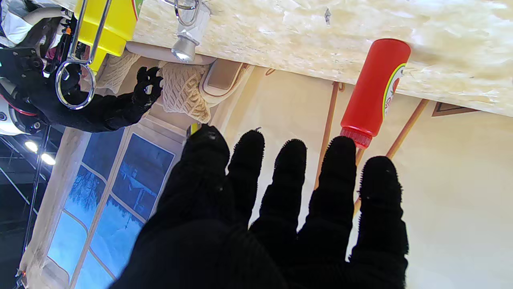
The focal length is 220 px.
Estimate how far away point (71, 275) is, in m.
0.705
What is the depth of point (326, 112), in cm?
50.6
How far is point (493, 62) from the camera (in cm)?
22.7
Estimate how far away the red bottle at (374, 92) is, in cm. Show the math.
Real span ~ 4.6 cm
Opposite edges: (355, 85), (391, 99)
Apparent span = sqrt((391 - 355)**2 + (99 - 85)**2) = 39 px
Distance = focal length * real span / apparent span = 220 * 4.6 / 39 = 25.9 cm
